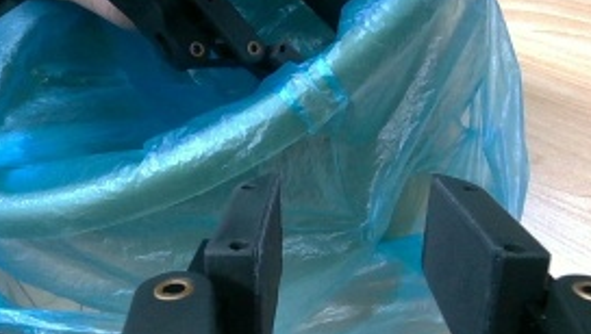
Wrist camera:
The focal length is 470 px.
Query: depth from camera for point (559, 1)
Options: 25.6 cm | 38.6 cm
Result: 38.6 cm
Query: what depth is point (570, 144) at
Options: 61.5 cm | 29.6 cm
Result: 29.6 cm
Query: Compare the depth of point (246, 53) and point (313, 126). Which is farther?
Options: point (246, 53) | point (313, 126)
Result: point (246, 53)
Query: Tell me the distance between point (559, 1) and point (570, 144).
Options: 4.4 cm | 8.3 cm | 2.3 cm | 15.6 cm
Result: 15.6 cm
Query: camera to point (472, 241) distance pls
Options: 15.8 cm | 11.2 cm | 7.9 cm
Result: 7.9 cm
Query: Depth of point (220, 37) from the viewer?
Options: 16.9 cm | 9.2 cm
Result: 16.9 cm
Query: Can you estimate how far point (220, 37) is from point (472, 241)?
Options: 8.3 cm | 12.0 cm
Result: 12.0 cm
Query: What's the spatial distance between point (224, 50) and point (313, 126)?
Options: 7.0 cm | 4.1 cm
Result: 7.0 cm
